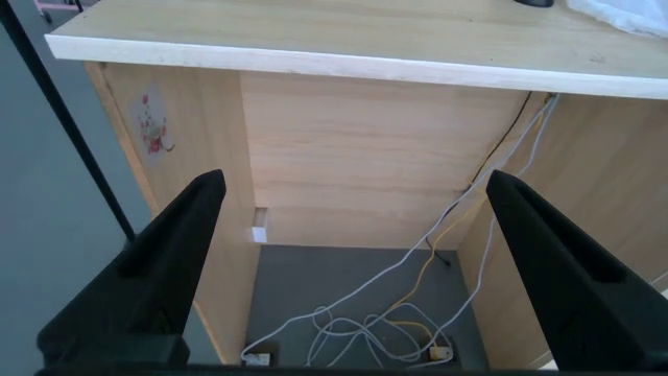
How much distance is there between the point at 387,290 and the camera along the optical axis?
1.202m

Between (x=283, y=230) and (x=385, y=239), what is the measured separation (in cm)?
36.6

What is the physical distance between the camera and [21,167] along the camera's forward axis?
136.7 cm

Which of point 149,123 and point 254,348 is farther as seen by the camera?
point 254,348

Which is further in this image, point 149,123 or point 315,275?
point 315,275

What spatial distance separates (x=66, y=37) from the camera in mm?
256

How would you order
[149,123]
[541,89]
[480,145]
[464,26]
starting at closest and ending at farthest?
1. [541,89]
2. [464,26]
3. [149,123]
4. [480,145]

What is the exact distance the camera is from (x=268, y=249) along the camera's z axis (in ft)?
4.136

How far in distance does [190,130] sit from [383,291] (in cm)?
88.9

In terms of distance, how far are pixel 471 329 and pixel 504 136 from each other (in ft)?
2.048

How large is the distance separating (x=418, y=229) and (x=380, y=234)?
0.131 metres

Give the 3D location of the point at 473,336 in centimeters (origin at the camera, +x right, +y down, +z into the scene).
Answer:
(44.5, 44.5, 113.7)

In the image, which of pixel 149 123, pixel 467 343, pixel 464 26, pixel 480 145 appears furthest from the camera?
pixel 467 343

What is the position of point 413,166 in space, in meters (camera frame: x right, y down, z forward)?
(0.230, -0.088, 1.021)

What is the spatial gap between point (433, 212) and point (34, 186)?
4.819ft

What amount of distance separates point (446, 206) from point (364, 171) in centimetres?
31.8

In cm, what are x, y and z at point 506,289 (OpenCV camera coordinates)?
(49.2, 26.3, 101.2)

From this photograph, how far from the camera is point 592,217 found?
28.93 inches

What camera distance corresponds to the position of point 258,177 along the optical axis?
1.032 m

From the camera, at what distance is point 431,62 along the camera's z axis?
0.880 feet

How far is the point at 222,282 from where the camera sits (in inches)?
29.89

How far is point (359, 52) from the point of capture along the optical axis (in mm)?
271

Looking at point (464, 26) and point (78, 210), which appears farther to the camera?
point (78, 210)
